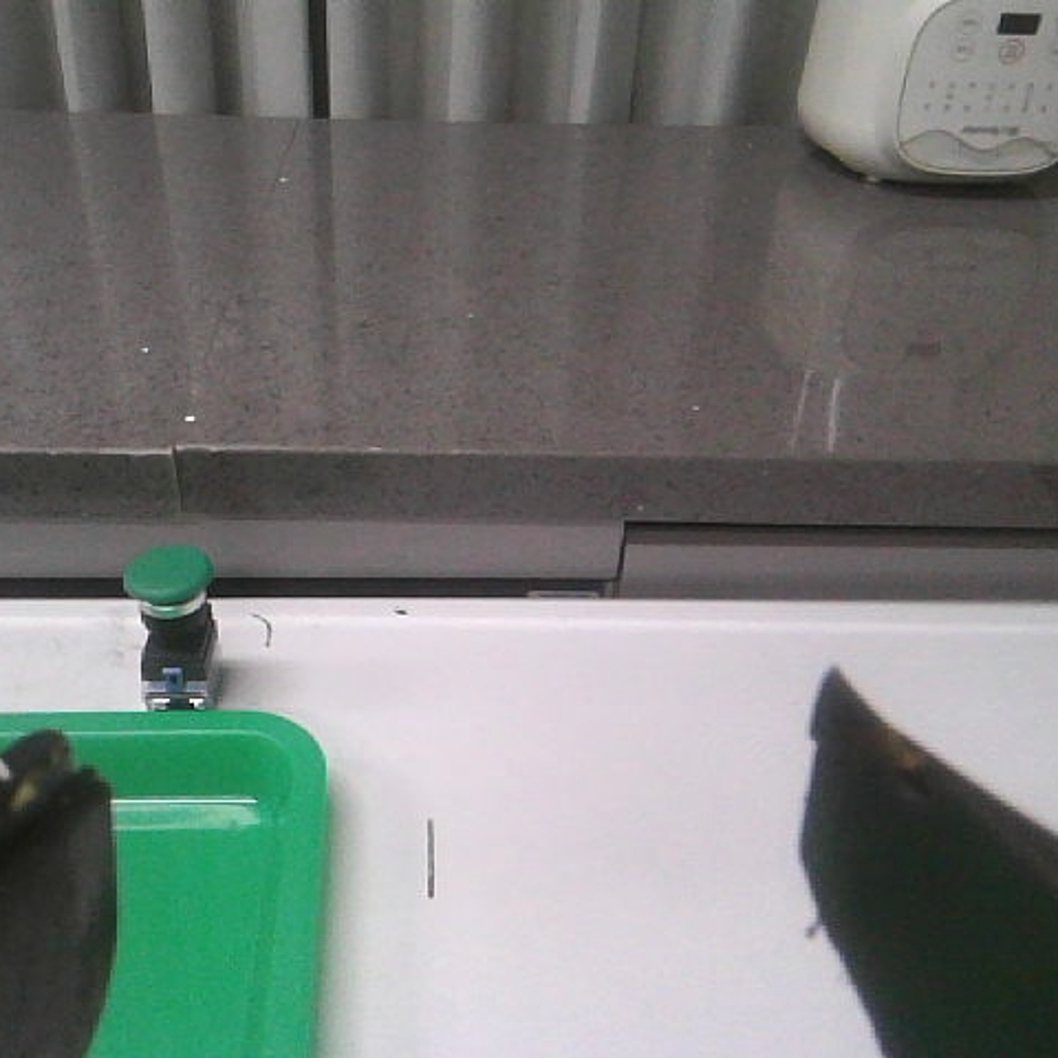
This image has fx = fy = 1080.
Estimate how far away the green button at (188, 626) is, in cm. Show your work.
True size: about 3.2 cm
Endpoints: (144, 629), (215, 625)
Apparent size = sqrt((215 - 144)^2 + (629 - 625)^2) = 71 px
Distance from the camera = focal length * true size / apparent size = 1080 * 3.2 / 71 = 48.7 cm
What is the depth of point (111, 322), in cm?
64.1
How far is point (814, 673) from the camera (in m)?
0.536
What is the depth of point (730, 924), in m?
0.417
